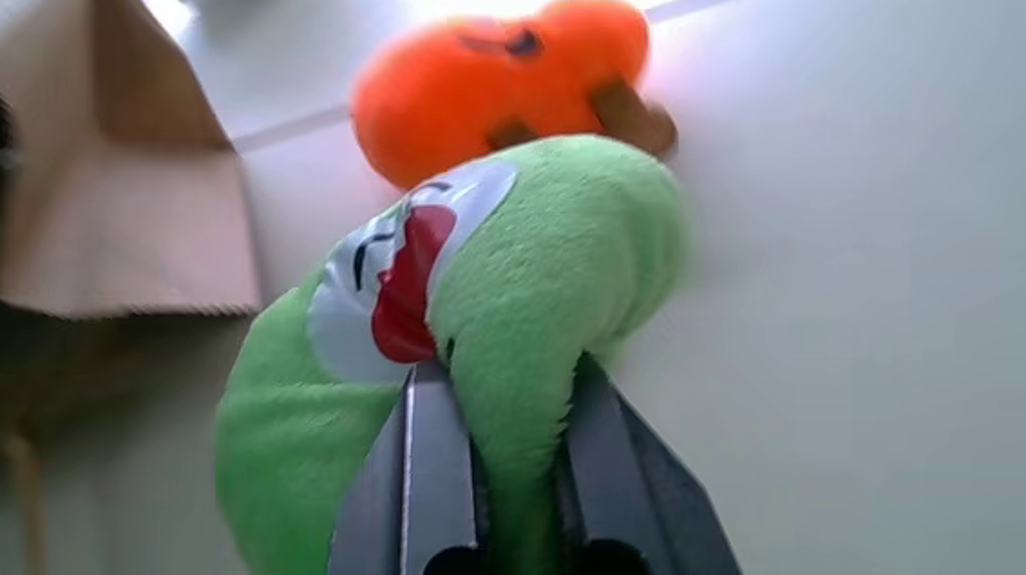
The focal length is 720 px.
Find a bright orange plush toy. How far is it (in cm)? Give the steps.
Position in the image: (465, 89)
Edge pixels: (354, 111), (641, 72)
Span in the image = √((641 − 354)² + (111 − 72)²) = 290 px
True span ≈ 9.0 cm
Depth = focal length × true span / span in the image = 720 × 9.0 / 290 = 22.3 cm
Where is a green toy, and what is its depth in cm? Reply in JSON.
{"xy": [522, 263], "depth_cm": 8.3}
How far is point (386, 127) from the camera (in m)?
0.216
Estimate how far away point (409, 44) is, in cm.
21.8
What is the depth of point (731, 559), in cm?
6.2
